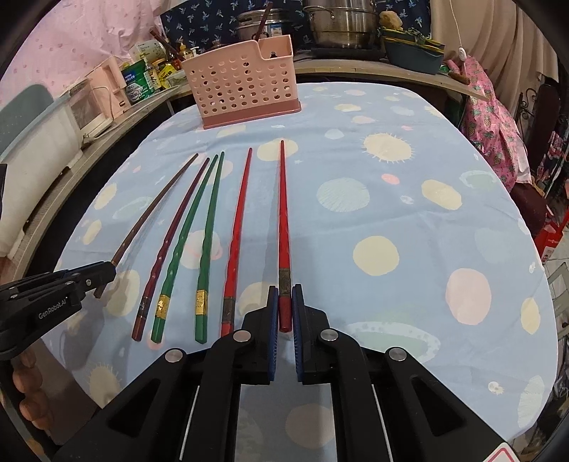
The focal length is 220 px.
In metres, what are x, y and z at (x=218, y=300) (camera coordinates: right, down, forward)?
(-0.049, 0.045, 0.152)

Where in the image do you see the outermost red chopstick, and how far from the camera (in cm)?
(284, 227), 17.8 cm

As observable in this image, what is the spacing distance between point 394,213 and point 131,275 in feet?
0.834

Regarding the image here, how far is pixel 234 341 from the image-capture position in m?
0.068

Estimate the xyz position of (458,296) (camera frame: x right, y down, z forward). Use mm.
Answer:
(125, 42, 120)

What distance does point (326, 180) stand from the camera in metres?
0.211

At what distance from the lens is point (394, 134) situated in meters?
0.252

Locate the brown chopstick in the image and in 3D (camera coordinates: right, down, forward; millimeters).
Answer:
(152, 207), at (-162, -38, 229)

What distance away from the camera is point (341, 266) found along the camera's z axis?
0.154 m

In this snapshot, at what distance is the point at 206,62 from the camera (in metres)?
0.254

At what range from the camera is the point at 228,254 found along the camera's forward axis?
0.176m

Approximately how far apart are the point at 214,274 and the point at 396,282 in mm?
136

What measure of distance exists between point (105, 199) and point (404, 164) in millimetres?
457

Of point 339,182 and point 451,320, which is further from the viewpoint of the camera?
point 339,182

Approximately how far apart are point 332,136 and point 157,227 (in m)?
0.239

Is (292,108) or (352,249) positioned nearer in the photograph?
(352,249)

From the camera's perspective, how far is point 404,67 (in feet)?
1.627

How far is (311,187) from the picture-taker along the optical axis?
0.685 feet

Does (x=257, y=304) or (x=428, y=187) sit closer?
(x=257, y=304)
